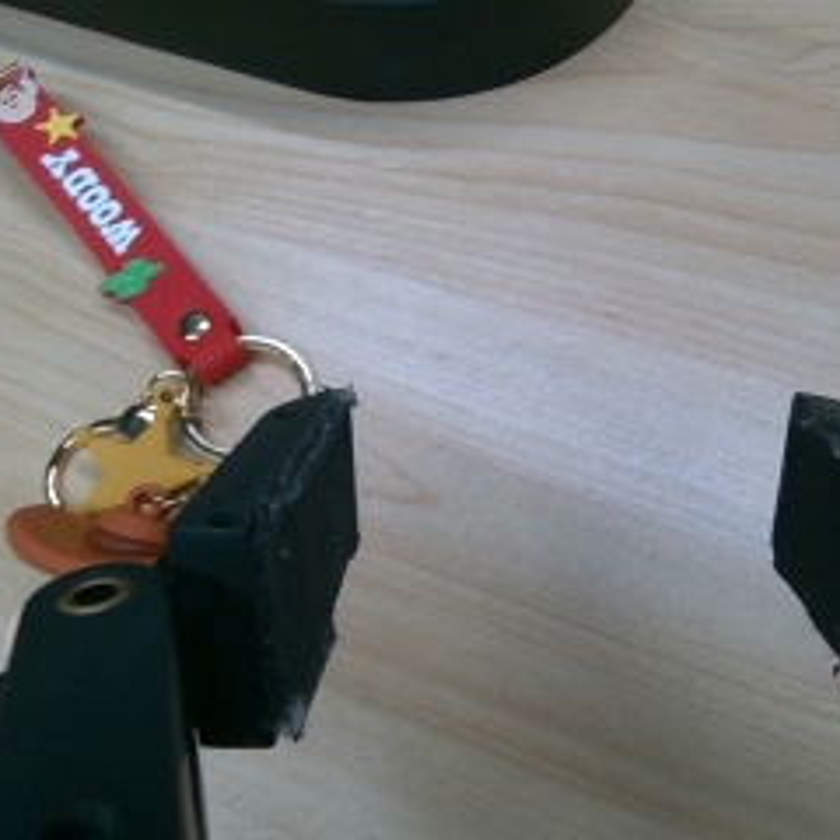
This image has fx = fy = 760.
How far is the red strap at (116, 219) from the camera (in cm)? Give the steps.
Actual size ~ 1.6 cm
Endpoints: (86, 243), (138, 203)
Apparent size = sqrt((138 - 86)**2 + (243 - 203)**2) = 66 px
Depth = focal length * actual size / apparent size = 760 * 1.6 / 66 = 18.4 cm
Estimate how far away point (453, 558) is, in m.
0.155
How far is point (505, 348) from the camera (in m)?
0.174
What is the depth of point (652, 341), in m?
0.175
